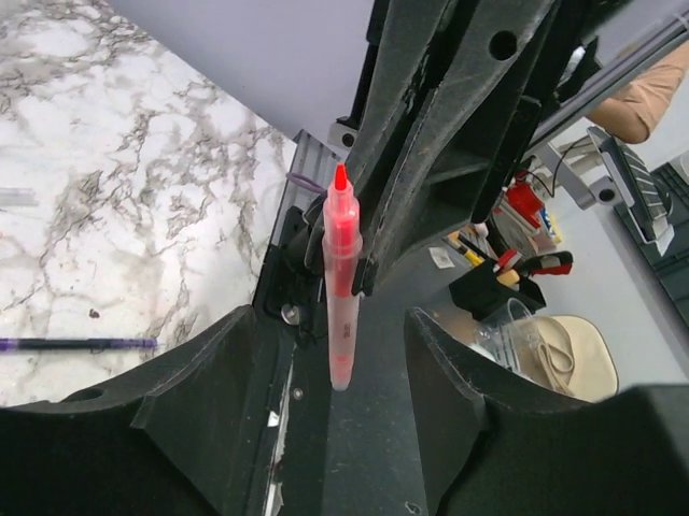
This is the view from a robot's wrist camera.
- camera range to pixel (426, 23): 12.5 centimetres
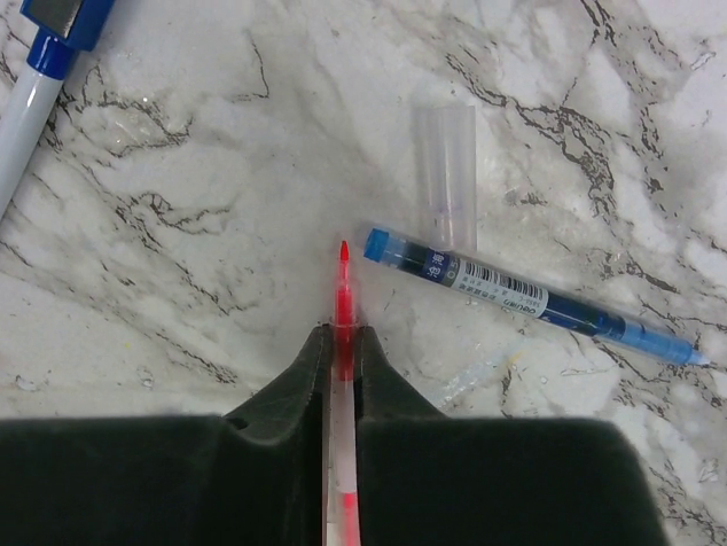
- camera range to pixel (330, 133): 13.0 centimetres
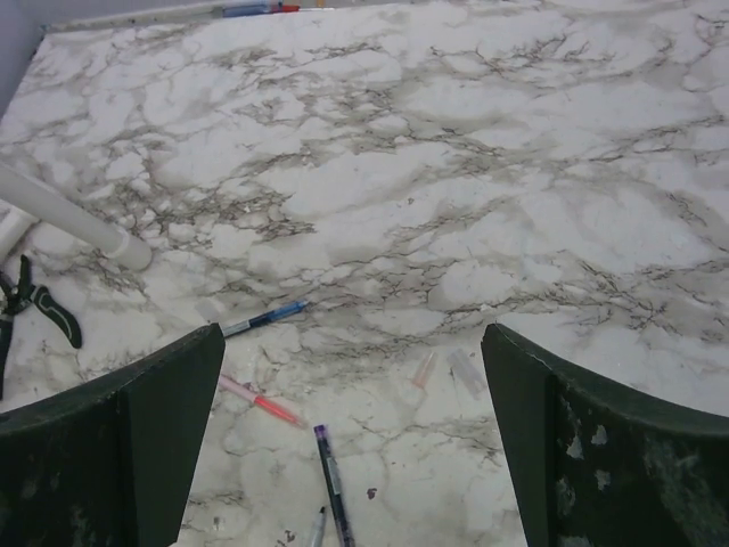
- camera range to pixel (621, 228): 40.2 centimetres
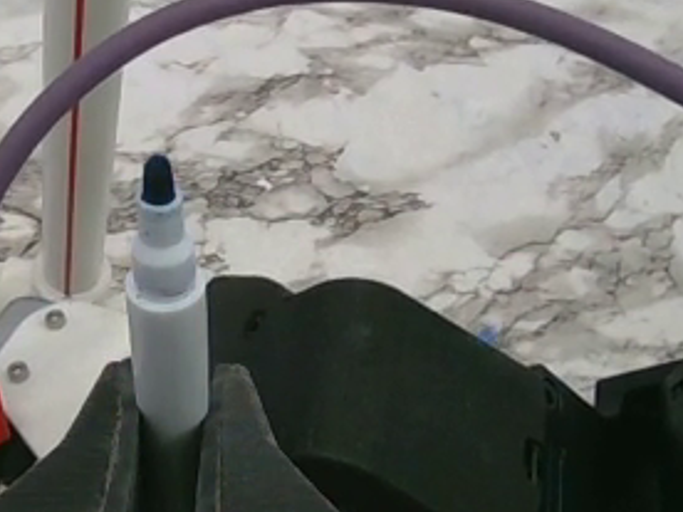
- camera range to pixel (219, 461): 10.1 centimetres
